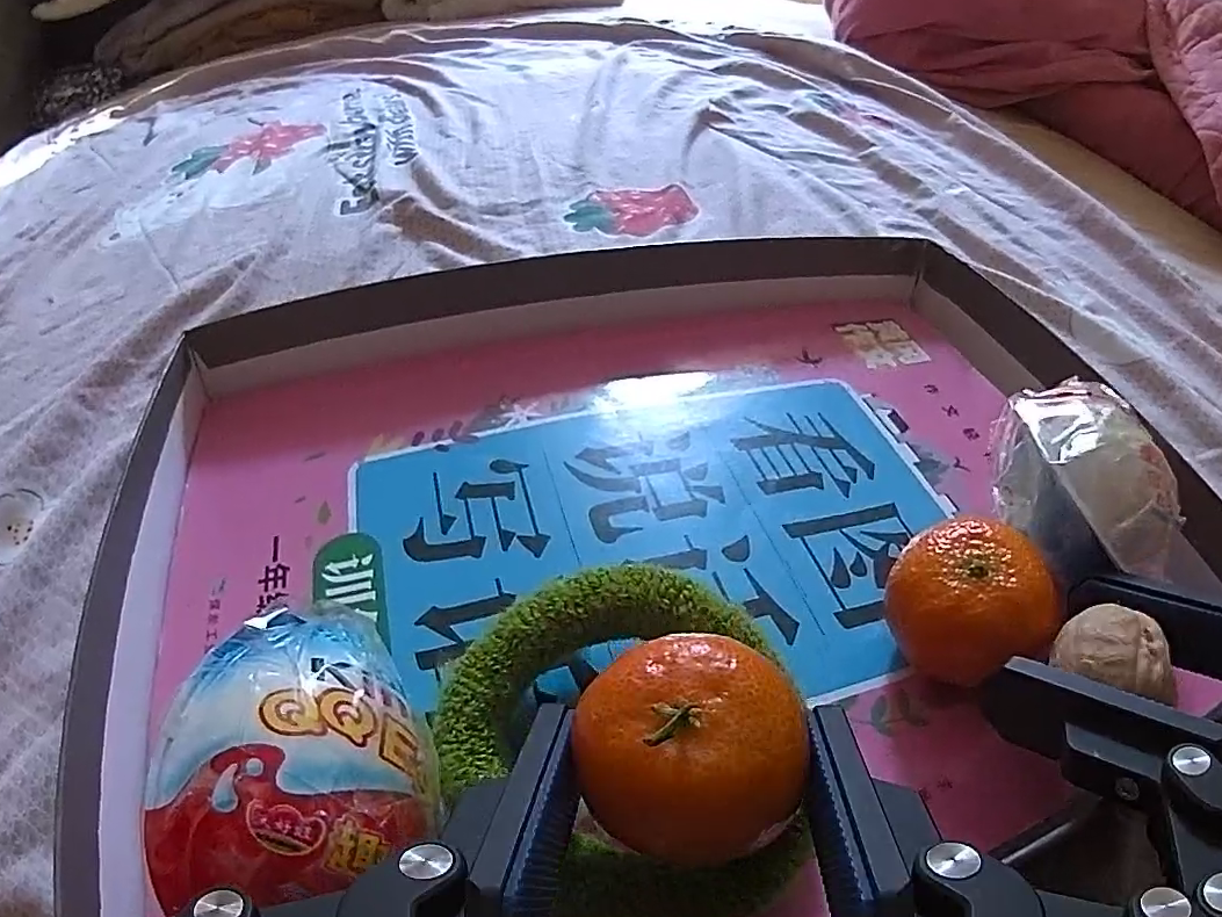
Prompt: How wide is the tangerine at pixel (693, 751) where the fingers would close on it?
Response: 3.6 cm

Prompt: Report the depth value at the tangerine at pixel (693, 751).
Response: 9.8 cm

